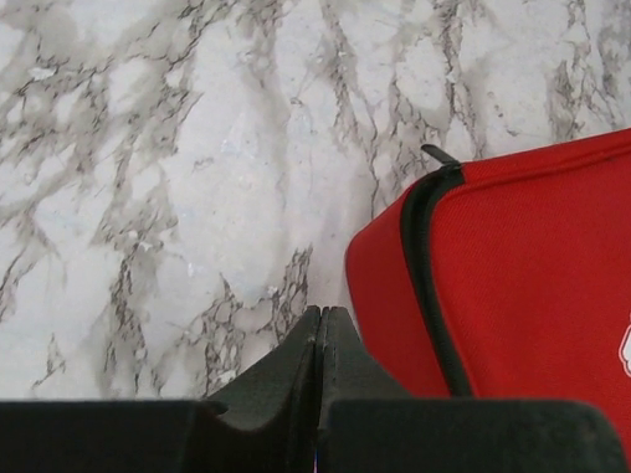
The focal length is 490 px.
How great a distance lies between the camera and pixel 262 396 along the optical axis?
3.16 inches

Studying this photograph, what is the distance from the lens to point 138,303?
0.269 meters

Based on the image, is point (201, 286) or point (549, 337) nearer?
point (549, 337)

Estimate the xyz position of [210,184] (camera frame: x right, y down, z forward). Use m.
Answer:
(-0.063, -0.031, 0.302)

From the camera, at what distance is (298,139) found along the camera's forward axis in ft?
1.077

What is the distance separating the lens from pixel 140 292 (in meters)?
0.271

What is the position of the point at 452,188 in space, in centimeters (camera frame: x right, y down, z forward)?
(6.8, -2.4, 23.7)

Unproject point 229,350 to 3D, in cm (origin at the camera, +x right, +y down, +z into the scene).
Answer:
(-4.8, 6.4, 27.4)

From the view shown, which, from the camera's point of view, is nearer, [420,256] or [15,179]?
[420,256]

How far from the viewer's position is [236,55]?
1.099 feet

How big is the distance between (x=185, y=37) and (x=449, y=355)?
0.261 meters

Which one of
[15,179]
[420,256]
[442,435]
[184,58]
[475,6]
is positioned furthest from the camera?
[475,6]

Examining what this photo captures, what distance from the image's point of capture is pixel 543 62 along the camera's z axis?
16.58 inches

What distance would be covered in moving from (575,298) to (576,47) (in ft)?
1.025

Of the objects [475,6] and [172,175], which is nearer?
[172,175]

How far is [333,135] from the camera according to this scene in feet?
1.104

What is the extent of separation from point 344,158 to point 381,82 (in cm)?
7.3

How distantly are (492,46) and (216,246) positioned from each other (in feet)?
0.955

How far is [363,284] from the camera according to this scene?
0.902 ft

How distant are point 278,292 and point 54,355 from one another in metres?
0.121

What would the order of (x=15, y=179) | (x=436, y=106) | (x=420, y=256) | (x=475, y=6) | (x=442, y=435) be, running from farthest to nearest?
(x=475, y=6)
(x=436, y=106)
(x=15, y=179)
(x=420, y=256)
(x=442, y=435)

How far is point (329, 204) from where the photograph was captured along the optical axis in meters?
0.320

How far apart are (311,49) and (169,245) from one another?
0.175 metres
